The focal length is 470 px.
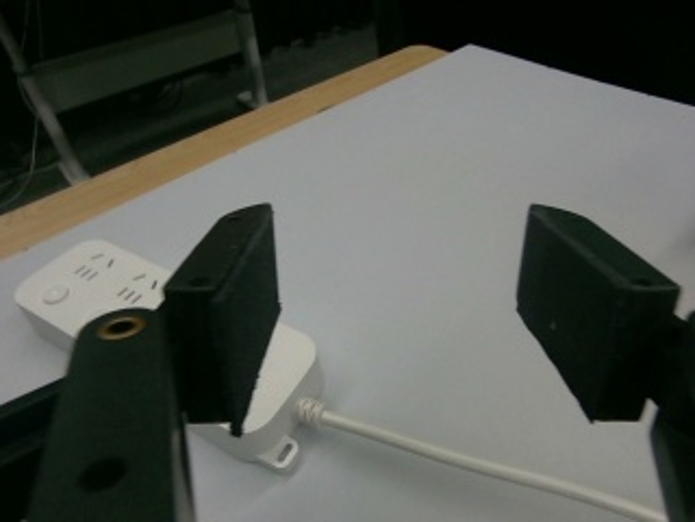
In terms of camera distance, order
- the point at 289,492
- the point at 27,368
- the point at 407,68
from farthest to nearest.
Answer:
the point at 407,68
the point at 27,368
the point at 289,492

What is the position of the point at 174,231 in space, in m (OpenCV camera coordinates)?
(-0.144, -0.024, 0.399)

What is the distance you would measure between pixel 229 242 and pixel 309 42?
8.893 ft

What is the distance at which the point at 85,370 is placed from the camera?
0.07 metres

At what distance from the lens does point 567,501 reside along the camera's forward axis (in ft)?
0.74

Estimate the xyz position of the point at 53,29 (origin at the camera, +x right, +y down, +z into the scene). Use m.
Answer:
(-0.958, -0.754, 1.567)

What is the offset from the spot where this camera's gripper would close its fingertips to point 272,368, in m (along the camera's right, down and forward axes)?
(-0.050, 0.063, 0.151)

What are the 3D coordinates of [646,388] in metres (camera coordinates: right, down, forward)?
(0.052, 0.022, 0.080)

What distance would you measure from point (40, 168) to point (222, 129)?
137.0cm

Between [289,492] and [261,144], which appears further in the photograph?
[261,144]

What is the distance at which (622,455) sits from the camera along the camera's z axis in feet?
0.79

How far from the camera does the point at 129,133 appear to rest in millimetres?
1904

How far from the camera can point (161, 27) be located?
174.0 cm

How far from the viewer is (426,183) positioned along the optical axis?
0.43 metres

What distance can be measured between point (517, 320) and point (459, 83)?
0.38m

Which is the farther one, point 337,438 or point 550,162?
point 550,162

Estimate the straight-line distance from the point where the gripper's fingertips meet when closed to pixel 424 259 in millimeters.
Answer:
255

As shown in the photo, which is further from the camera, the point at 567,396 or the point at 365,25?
the point at 365,25

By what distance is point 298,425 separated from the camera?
266 millimetres

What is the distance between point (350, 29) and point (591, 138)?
99.54 inches

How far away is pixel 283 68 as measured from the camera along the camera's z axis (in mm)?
2352

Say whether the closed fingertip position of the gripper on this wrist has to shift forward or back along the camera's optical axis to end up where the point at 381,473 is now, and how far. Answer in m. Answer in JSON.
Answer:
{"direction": "forward", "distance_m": 0.136}

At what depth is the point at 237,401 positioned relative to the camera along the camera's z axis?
0.279ft

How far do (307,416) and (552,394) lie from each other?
0.467 feet

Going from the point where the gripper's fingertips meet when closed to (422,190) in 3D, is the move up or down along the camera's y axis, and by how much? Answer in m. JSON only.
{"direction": "up", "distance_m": 0.059}

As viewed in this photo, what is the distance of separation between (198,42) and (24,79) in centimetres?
60.5

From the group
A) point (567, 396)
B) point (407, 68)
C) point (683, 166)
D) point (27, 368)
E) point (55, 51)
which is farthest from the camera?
point (55, 51)
